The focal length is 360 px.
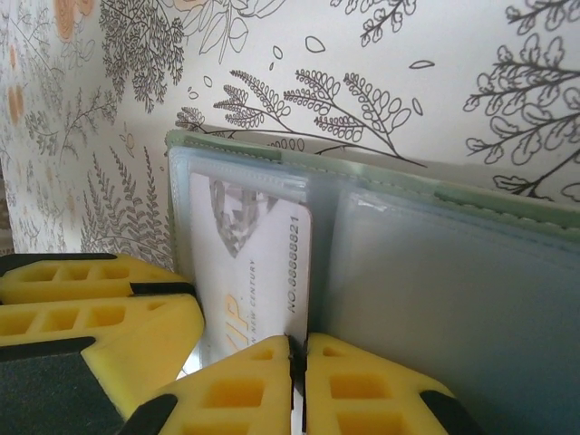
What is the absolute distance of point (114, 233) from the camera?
205 mm

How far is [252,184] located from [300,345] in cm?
4.4

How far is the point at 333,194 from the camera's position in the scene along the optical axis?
82mm

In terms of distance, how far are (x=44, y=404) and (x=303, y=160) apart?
91mm

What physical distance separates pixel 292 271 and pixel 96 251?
0.640 ft

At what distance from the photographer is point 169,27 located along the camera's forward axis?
0.434 ft

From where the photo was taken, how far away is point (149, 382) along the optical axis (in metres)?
0.105

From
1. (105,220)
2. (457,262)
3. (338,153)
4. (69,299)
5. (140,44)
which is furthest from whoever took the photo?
(105,220)

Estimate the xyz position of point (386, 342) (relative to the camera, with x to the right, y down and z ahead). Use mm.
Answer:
(21, 28, 78)

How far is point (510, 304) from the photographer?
0.194ft

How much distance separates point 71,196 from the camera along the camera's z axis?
0.258m

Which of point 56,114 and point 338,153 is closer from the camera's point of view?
point 338,153

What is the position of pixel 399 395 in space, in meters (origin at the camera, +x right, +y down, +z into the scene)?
(0.019, 0.032, 0.063)

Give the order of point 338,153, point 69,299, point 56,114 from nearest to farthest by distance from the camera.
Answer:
point 338,153 < point 69,299 < point 56,114

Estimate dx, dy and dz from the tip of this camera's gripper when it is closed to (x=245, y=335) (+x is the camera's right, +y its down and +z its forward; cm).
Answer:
(-1.6, 0.2, 1.9)

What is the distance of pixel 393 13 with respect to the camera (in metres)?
0.072

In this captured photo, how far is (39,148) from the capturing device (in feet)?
1.009

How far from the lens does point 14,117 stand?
0.367 meters

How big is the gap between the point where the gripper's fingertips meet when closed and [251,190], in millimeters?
45

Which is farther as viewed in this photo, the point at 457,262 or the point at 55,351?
the point at 55,351

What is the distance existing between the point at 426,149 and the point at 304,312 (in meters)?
0.047

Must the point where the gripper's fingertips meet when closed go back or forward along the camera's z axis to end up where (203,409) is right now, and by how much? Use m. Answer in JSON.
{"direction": "back", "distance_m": 0.033}

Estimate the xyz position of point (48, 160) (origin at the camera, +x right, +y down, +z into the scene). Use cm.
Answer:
(-20.3, -4.7, 29.1)

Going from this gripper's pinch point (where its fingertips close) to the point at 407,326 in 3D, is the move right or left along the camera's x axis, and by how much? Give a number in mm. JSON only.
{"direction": "right", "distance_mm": 23}

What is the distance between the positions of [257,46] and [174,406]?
0.301 feet

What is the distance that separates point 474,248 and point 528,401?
0.091 feet

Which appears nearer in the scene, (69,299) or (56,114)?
(69,299)
